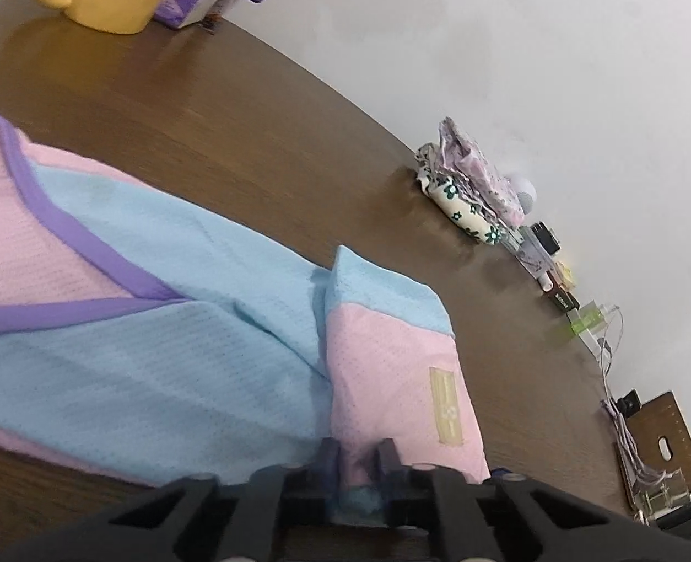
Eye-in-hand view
### How far is the spot at column 86, row 249 from me, looking through this camera?
15.1 cm.

### What's the camera depth reading for the spot at column 627, row 391?
129.1 cm.

### Which is nearer to the camera, would you say: the spot at column 491, row 324 or the spot at column 179, row 303?
The spot at column 179, row 303.

